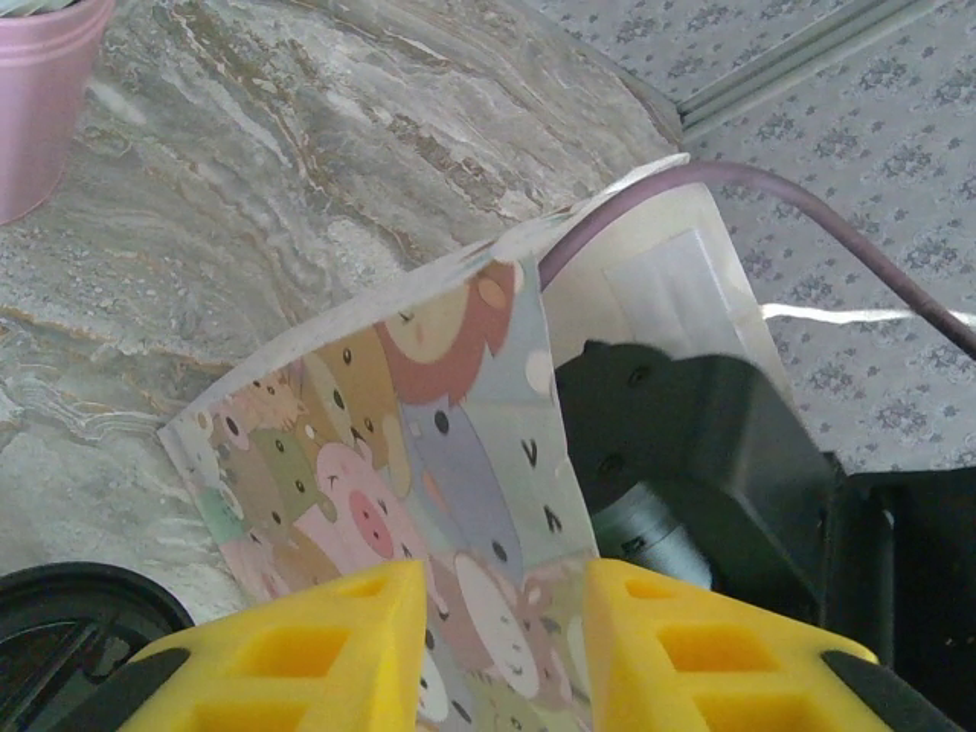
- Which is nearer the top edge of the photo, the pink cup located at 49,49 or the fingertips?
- The pink cup located at 49,49 is nearer the top of the photo than the fingertips.
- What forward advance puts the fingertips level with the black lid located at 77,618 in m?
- 0.060m ahead.
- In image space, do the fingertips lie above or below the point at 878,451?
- The fingertips appear below the point at 878,451 in the frame.
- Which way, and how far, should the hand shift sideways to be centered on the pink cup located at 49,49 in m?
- Probably 0.147m to the left.
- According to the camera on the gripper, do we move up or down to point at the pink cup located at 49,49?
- Up, in its own frame.
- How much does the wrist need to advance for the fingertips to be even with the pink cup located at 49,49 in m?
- 0.147m forward.
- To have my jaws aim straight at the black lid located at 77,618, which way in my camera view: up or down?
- Down from the camera's view.
